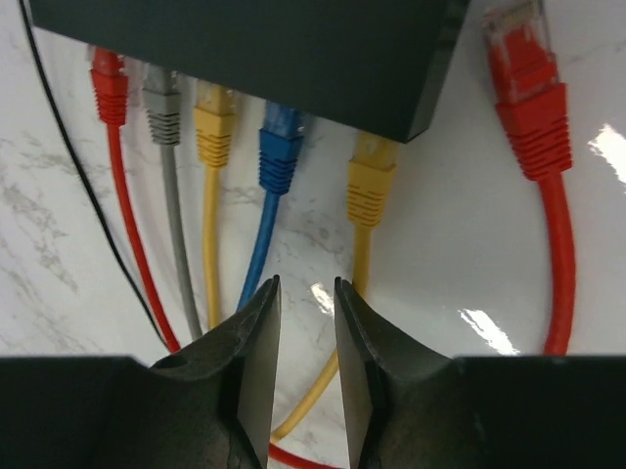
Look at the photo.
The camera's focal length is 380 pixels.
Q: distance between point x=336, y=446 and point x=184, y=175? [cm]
16.1 centimetres
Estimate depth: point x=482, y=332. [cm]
13.6 centimetres
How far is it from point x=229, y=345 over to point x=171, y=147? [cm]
10.3 centimetres
